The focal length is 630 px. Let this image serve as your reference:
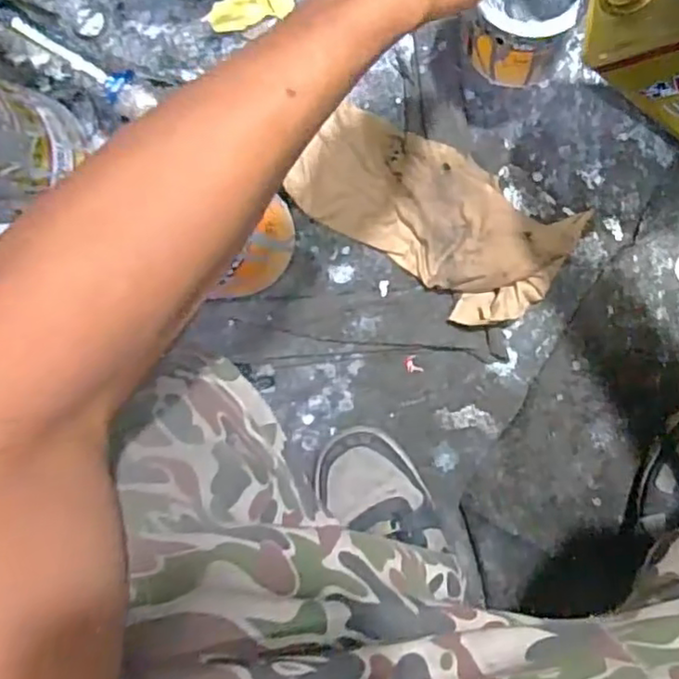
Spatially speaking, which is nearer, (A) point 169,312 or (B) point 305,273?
(A) point 169,312

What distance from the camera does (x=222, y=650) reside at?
0.246 metres

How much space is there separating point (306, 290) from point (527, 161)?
25.1cm

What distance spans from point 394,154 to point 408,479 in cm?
30.2

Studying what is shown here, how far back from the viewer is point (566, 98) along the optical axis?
1.890 feet

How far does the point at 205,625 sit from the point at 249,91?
0.629 feet

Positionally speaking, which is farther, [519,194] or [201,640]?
[519,194]

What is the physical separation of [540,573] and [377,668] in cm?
40.8

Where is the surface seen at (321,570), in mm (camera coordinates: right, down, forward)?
(-3, 98, 305)

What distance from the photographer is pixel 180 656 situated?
0.236 m

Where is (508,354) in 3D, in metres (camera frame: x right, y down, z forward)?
(0.170, 0.013, 0.606)

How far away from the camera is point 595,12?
415 mm

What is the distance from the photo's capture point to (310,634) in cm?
26.6

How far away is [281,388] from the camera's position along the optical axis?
645mm

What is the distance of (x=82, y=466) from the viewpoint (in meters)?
0.223

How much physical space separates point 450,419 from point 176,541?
1.320 ft

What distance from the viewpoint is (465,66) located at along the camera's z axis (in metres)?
0.586

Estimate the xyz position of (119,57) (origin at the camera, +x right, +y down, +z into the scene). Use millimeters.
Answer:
(-210, -287, 659)

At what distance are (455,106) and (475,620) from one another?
0.458 meters

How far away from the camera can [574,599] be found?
60.7 cm

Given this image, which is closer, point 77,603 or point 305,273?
point 77,603

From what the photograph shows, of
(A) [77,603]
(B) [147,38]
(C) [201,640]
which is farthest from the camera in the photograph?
(B) [147,38]

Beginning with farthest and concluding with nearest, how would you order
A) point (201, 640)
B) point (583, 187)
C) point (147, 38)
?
1. point (147, 38)
2. point (583, 187)
3. point (201, 640)
